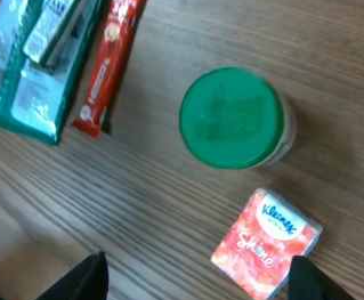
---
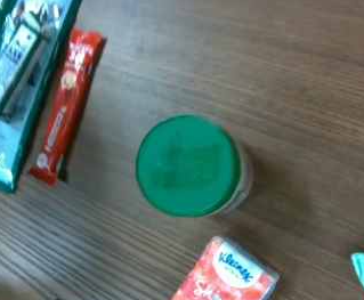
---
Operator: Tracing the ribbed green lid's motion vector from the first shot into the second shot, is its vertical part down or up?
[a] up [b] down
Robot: [b]
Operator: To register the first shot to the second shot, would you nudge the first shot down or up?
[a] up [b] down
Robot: [b]
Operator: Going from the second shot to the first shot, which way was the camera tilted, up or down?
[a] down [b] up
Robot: [a]
